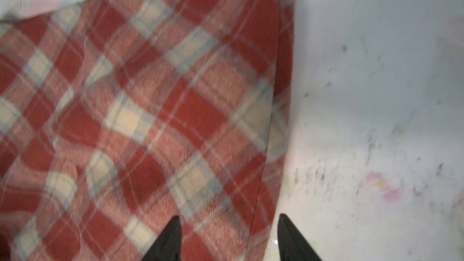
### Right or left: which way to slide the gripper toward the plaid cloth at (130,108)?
left

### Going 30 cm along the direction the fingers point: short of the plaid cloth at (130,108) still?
No

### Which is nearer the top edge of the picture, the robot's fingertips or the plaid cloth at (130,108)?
The plaid cloth at (130,108)

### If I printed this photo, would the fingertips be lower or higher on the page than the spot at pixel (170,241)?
Higher

